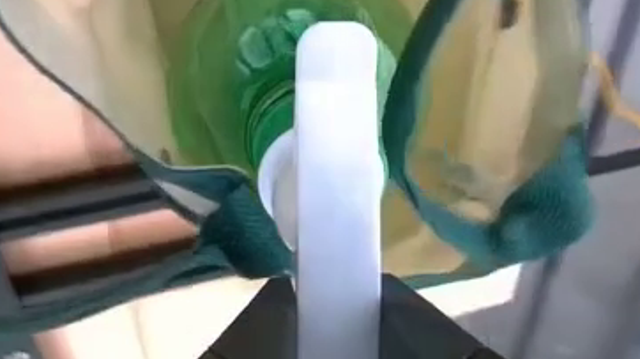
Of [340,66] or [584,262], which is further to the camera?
[584,262]

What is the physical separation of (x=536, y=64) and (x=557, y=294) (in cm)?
211.5

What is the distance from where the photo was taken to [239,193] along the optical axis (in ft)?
0.466

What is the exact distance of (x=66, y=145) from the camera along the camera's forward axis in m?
0.267

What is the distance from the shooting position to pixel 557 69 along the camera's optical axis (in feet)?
0.544

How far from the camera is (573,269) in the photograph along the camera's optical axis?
2036 mm

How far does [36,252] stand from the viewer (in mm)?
279

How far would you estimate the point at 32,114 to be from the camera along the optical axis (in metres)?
0.253

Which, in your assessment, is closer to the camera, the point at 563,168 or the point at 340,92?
the point at 340,92

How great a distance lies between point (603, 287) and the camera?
2.168 m

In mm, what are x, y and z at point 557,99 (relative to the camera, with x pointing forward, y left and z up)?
(170, -67, 22)

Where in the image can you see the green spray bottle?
(243, 85)

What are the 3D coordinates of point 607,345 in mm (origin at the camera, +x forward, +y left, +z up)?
(2422, -1178, -687)

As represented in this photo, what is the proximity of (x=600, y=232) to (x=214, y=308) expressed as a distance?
1906 mm

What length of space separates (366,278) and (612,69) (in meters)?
1.719

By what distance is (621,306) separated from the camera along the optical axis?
2.284m

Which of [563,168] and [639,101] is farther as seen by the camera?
[639,101]

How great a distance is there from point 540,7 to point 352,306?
0.345ft
